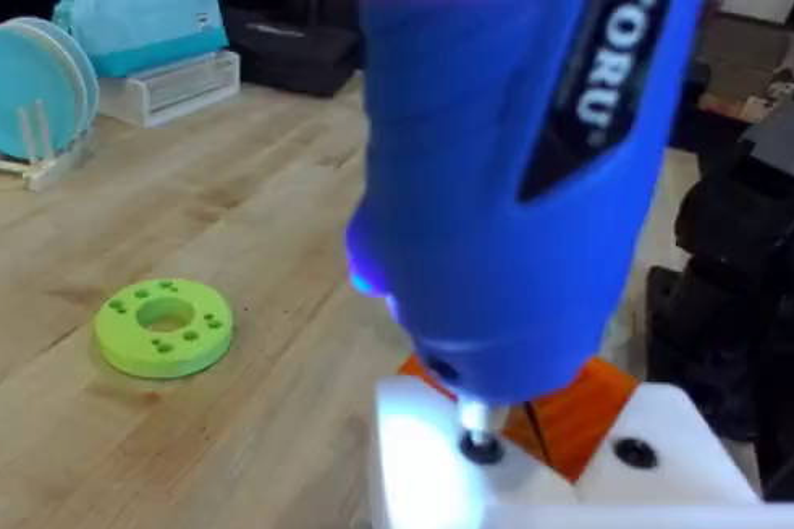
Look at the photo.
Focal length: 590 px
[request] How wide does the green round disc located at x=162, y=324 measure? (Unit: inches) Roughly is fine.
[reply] approx. 3 inches
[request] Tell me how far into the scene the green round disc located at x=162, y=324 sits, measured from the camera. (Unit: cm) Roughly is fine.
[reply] approx. 41 centimeters
